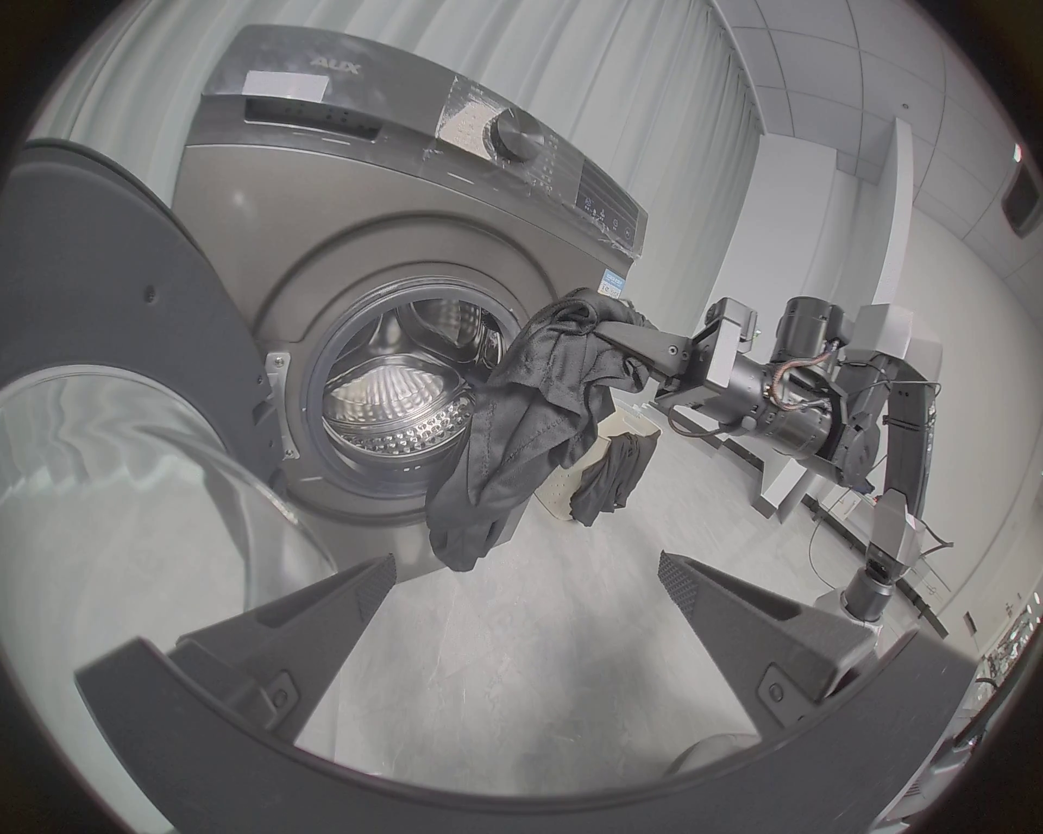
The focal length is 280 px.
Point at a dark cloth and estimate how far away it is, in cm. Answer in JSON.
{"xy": [541, 406], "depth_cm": 21.2}
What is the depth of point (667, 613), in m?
0.686
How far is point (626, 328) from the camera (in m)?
0.204
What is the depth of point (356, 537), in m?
0.395
